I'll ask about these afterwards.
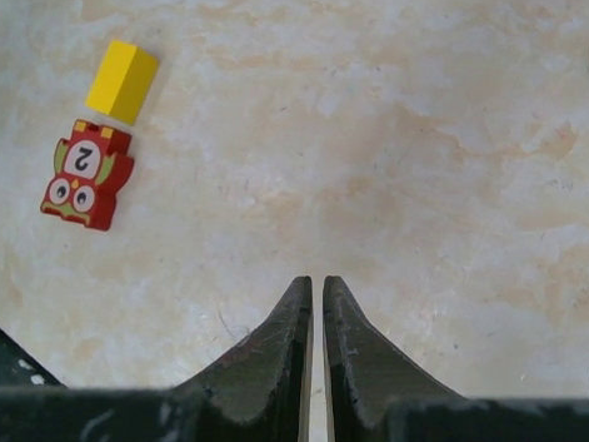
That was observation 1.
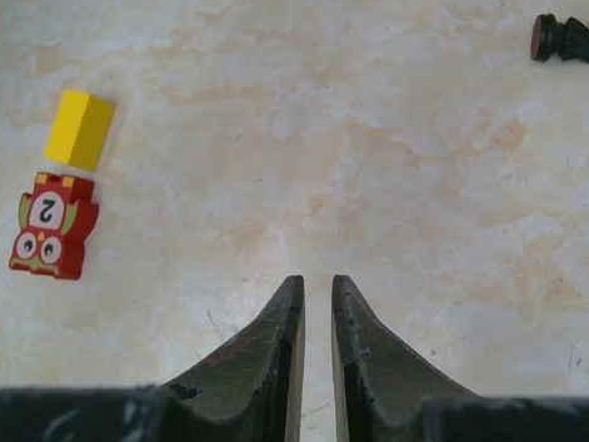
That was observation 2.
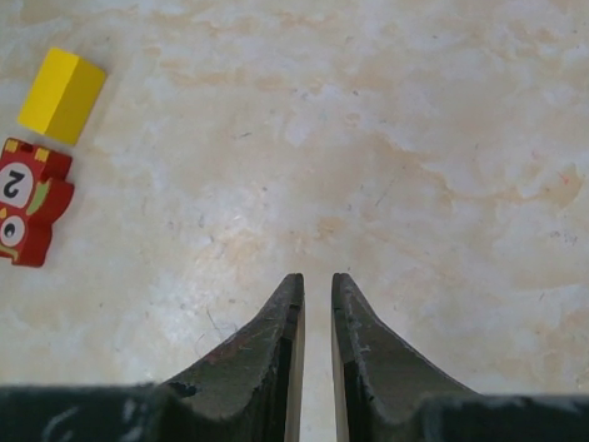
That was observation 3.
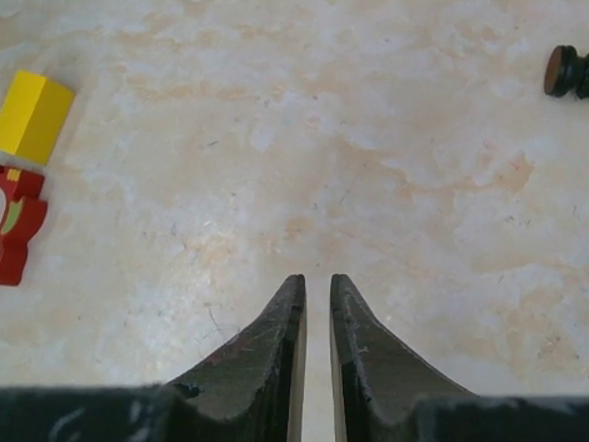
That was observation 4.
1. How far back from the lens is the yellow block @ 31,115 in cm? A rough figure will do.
33 centimeters
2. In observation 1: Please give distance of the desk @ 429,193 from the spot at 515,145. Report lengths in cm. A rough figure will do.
5 centimeters
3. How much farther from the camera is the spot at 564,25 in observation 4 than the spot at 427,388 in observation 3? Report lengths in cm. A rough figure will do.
18 centimeters
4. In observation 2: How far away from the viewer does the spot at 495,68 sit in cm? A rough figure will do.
29 centimeters
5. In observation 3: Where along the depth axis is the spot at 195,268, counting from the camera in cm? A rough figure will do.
30 centimeters
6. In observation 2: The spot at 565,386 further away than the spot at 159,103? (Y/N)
N
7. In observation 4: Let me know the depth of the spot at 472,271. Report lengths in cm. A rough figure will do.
25 centimeters
